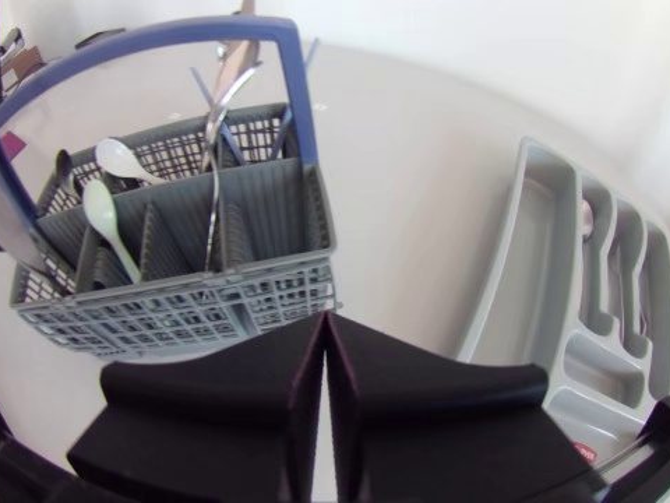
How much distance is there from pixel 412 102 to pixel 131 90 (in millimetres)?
559

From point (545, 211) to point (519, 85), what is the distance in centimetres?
34.0

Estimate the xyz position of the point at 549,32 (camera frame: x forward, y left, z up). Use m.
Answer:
(0.381, -0.404, 0.398)

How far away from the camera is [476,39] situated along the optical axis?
471 millimetres

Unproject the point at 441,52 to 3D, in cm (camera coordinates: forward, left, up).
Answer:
(52.7, -22.0, 40.1)

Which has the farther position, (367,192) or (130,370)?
(367,192)

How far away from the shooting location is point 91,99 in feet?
1.611

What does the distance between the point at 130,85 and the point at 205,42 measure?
246mm

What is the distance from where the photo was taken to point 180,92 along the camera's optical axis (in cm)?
47.5

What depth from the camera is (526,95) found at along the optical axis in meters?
0.507

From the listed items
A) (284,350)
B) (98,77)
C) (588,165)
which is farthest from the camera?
(98,77)

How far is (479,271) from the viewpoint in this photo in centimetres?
29.2

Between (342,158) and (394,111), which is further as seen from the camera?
(394,111)

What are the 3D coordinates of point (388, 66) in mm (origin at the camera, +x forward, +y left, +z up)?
(551, -109, 368)

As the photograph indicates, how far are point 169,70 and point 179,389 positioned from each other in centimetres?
73.3

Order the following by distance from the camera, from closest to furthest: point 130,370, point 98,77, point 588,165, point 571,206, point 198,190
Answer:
1. point 130,370
2. point 198,190
3. point 571,206
4. point 588,165
5. point 98,77

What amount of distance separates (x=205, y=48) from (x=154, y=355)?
2.350 ft

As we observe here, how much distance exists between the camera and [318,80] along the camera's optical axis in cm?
49.7

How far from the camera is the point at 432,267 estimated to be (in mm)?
294

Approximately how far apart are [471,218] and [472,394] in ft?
1.073

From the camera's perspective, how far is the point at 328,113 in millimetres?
432

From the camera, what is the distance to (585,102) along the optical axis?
0.441m

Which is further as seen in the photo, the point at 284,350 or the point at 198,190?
the point at 198,190
